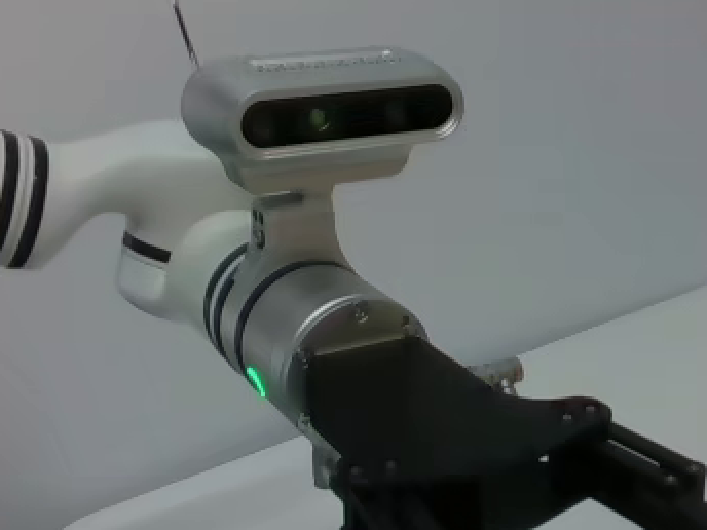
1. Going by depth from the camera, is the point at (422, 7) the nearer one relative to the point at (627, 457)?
no
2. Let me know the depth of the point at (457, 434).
~39.1 cm
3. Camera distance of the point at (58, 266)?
~88.6 cm
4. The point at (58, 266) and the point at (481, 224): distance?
~31.3 cm
